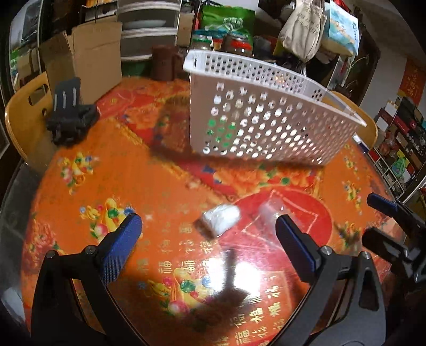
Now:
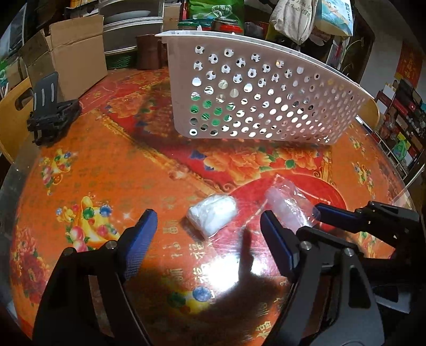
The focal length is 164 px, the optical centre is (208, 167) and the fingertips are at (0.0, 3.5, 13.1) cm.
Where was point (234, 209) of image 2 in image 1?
[238, 216]
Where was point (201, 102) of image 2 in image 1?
[215, 128]
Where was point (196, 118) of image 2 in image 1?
[210, 140]
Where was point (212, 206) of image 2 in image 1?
[221, 212]
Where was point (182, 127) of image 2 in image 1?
[198, 146]
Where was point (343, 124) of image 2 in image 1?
[335, 148]
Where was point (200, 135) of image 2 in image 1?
[211, 153]
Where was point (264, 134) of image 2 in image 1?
[265, 155]
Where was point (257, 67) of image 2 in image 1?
[263, 104]
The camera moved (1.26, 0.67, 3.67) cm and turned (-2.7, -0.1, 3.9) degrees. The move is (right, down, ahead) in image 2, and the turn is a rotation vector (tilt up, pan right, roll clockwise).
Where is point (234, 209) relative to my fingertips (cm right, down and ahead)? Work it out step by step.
In image 1: (238, 216)
Lens distortion: small
Corrected for the turn = (238, 216) rotated by (2.7, 0.1, -3.9) degrees = (241, 206)
Parallax in x = 241 - 234 = 7 px, too small to triangulate
Depth ≈ 12.1 cm
Right of the camera = (x - centre x) · depth / focal length = (234 - 208) · 12.1 / 164 = 1.9 cm
Down from the camera = (y - centre y) · depth / focal length = (209 - 167) · 12.1 / 164 = 3.1 cm
Offset = (right, down, depth) - fingertips = (1.9, 3.1, 12.1) - (0.0, 3.5, 13.1) = (1.9, -0.4, -1.0) cm
Is that point where the fingertips would close? yes
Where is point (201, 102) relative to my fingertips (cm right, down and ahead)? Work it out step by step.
In image 1: (215, 128)
Lens distortion: too large to triangulate
Depth ≈ 14.7 cm
Right of the camera ≈ -0.7 cm
Down from the camera ≈ -6.1 cm
Offset = (right, down, depth) - fingertips = (-0.7, -6.1, 14.7) - (0.0, 3.5, 13.1) = (-0.7, -9.6, 1.6) cm
Is that point where the fingertips would close? no
